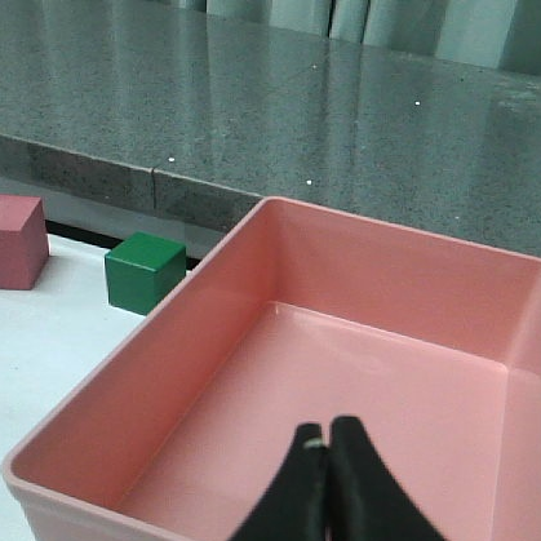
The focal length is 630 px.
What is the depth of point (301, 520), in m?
0.080
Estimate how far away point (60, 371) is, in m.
0.473
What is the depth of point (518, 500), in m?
0.357
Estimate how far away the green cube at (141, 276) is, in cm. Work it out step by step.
Physical size: about 6.7 cm
Opposite edges: (132, 310), (153, 236)
Apparent size = sqrt((153 - 132)^2 + (310 - 236)^2) = 77 px
Depth = focal length * physical size / apparent size = 630 * 6.7 / 77 = 54.8 cm
